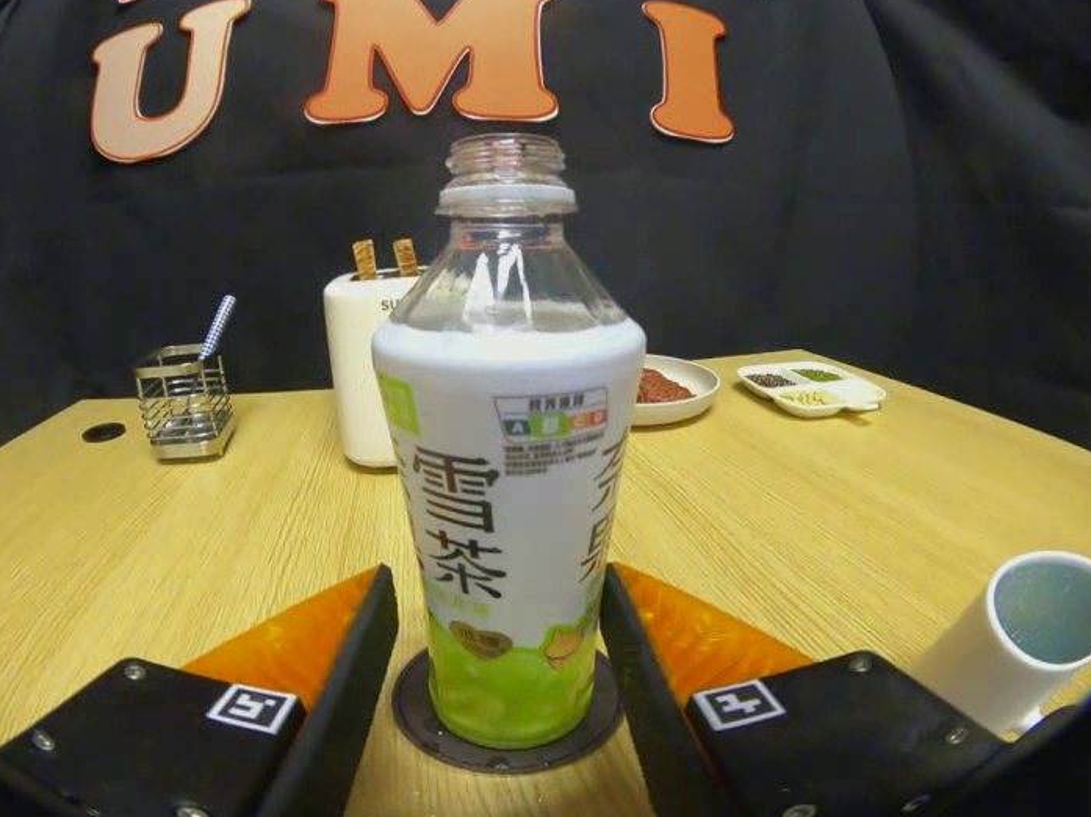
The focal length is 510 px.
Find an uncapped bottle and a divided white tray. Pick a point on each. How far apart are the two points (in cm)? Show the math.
Uncapped bottle: at (511, 467), depth ~ 9.4 cm
Divided white tray: at (811, 388), depth ~ 49.0 cm
Difference in the image plane ~ 34.0 cm
Depth difference = 49.0 - 9.4 = 39.6 cm
Total distance = sqrt(difference in the image plane**2 + depth difference**2) = sqrt(34.0**2 + 39.6**2) = 52.2 cm
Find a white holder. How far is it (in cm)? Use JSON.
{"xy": [354, 381], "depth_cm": 35.9}
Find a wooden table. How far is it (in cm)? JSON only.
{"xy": [110, 561], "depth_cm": 23.0}
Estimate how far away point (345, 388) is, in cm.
36.4
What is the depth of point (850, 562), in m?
0.225
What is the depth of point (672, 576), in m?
0.242
